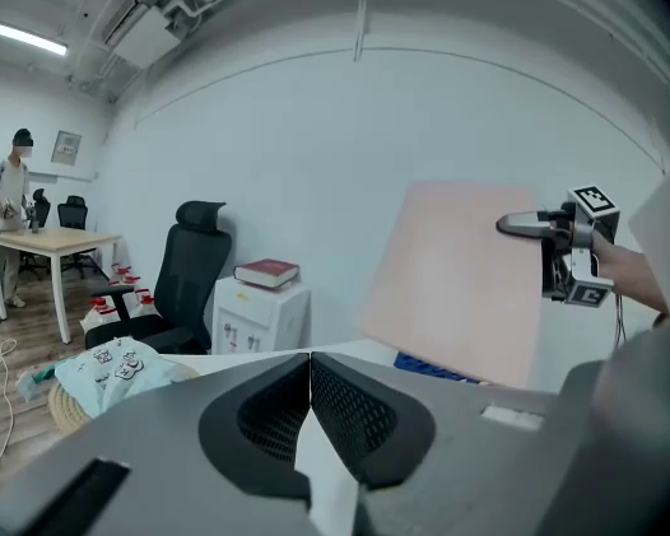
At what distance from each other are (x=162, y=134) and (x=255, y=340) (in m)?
2.10

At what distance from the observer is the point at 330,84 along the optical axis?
0.77 metres

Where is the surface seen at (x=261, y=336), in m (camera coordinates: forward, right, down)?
(0.662, -0.264, 0.257)

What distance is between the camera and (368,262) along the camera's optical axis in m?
0.83

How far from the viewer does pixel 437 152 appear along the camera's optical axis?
703 millimetres

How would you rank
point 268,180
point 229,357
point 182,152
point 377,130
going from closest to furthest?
point 229,357
point 377,130
point 268,180
point 182,152

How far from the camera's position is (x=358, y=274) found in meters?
0.85

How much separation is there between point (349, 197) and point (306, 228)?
24.6 centimetres

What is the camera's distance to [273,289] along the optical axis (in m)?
0.71

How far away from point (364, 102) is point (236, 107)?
85.7cm

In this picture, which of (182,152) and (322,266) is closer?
(322,266)

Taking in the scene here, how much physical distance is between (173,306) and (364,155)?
4.191 feet

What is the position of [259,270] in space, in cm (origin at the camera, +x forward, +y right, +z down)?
(68.7, -28.2, 1.2)

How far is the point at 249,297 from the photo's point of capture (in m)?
0.65

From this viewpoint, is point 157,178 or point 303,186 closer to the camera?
point 303,186

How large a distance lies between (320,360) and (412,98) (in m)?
1.09

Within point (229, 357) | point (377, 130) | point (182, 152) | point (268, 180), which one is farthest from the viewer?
point (182, 152)

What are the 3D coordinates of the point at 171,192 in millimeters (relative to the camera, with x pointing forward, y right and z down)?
(1143, -1287, -584)

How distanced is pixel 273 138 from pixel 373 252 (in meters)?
0.81

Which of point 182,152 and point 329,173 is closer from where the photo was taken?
point 329,173

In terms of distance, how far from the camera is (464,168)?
68.4cm

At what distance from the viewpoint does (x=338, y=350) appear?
1.871ft

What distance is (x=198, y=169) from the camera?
41.16 inches
